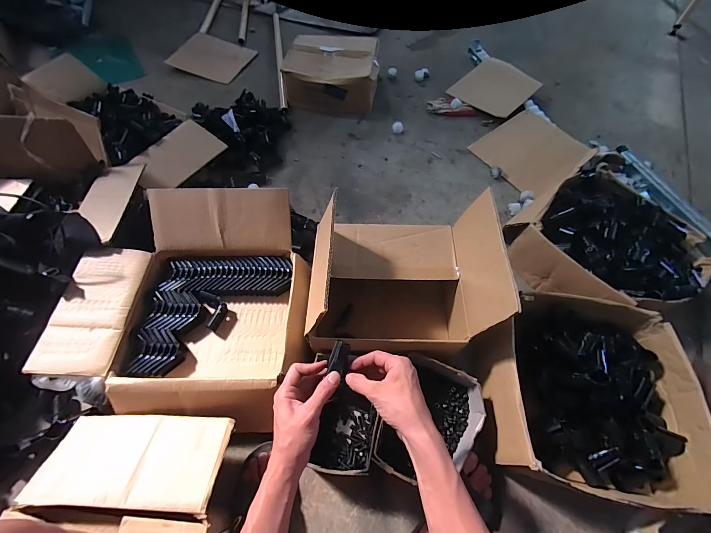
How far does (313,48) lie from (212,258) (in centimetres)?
90.8

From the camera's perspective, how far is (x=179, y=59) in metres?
1.324

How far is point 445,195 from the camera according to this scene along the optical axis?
0.962 metres

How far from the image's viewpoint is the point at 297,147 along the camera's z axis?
106.9cm

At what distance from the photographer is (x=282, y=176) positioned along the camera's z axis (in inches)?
39.38

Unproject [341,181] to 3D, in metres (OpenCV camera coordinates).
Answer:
(-0.043, -0.266, 0.984)

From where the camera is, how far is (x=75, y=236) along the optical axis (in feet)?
2.126

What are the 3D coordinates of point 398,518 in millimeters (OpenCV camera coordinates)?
(79, 456, 568)

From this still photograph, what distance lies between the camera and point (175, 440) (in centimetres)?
53.0

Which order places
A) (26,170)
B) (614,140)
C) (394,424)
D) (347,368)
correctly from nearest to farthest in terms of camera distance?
(394,424) → (347,368) → (26,170) → (614,140)

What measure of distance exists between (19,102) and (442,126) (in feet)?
3.982

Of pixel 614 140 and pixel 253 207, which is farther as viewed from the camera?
pixel 614 140

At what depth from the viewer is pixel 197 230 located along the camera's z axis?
68.8cm

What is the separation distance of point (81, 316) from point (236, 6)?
5.568ft

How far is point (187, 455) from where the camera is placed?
512mm

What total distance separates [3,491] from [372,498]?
676mm

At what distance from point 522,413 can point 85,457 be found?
73.6 cm

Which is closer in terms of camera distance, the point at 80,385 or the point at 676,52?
the point at 80,385

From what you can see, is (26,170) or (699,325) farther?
(26,170)

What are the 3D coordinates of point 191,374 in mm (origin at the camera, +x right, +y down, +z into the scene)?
(-321, 211, 614)

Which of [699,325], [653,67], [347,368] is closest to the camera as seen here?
[347,368]

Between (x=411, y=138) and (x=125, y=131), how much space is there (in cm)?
86.2

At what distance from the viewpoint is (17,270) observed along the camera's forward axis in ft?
2.015
